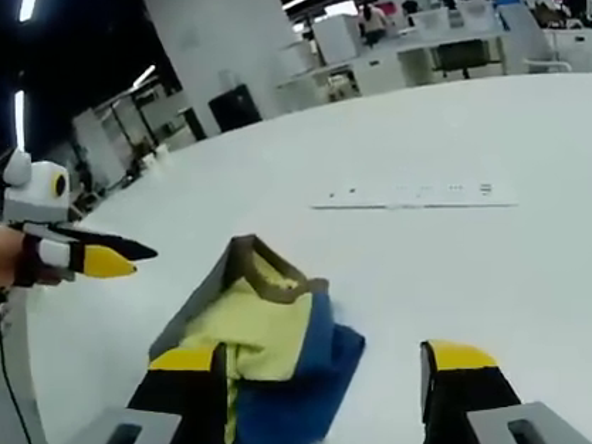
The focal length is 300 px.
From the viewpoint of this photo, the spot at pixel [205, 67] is 108.4in away.
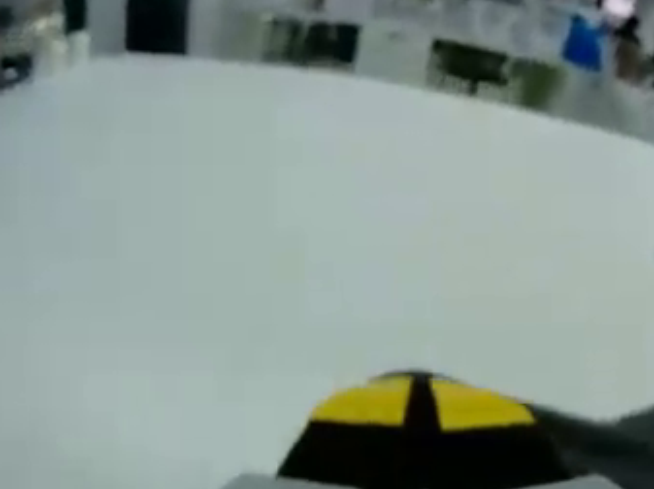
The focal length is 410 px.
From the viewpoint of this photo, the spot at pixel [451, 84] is 117.7in away.
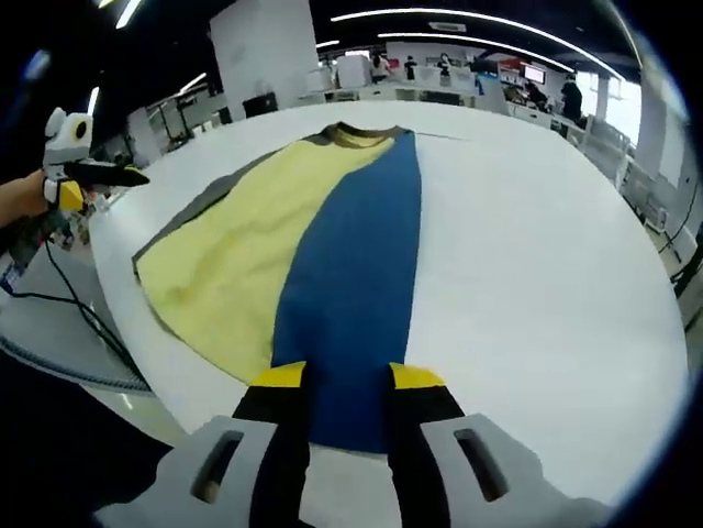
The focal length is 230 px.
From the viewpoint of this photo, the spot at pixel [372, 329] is 5.2in away.
